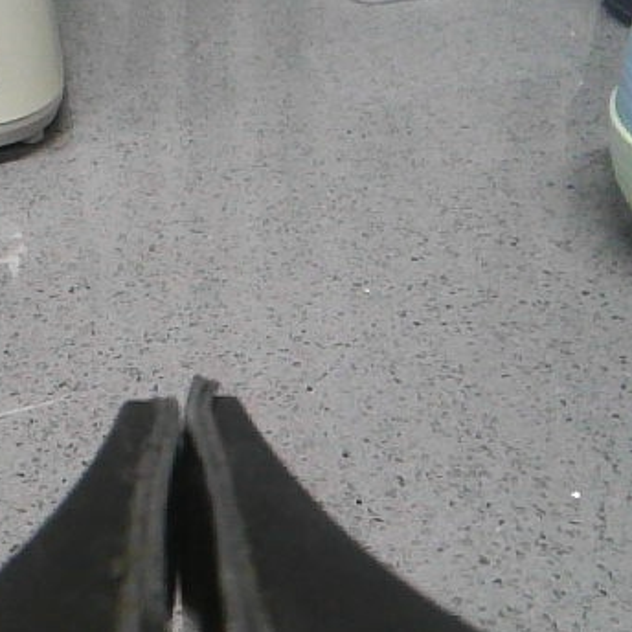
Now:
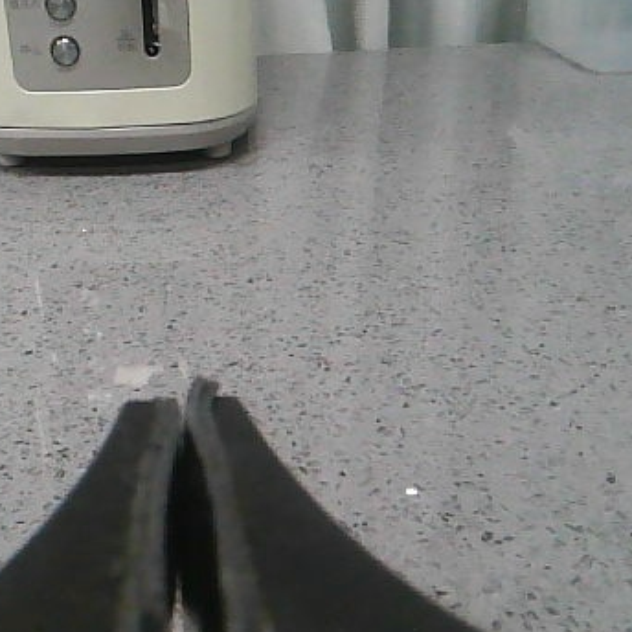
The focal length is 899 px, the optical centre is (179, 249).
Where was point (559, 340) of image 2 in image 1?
[317, 324]
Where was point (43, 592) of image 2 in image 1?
on the gripper
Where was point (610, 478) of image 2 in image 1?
[346, 453]
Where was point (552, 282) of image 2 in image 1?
[315, 261]
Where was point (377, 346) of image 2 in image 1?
[178, 349]
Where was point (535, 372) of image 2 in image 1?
[298, 358]
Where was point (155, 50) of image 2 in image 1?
out of view
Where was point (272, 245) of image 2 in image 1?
[88, 246]
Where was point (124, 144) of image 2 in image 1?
out of view
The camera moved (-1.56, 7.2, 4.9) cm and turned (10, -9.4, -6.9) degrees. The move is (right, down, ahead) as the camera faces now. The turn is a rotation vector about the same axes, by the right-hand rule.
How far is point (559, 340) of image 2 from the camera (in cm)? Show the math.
In image 1: (317, 324)
Lens distortion: small
With the camera's turn undone = (317, 324) rotated by (-10, 9.4, 6.9) degrees = (460, 519)
Disparity in y = 519 - 340 = 179 px
Pixels from centre = 519 - 249 = 270 px
Depth = (focal length · move down - pixels from centre · move ahead) / disparity = (899 · 7.2 - 270 · 4.9) / 179 = (6472.8 - 1323) / 179 = 5149.8 / 179 = 28.8 cm
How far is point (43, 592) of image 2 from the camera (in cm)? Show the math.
In image 1: it moves with the camera, so can't triangulate
Depth ≈ 7.3 cm
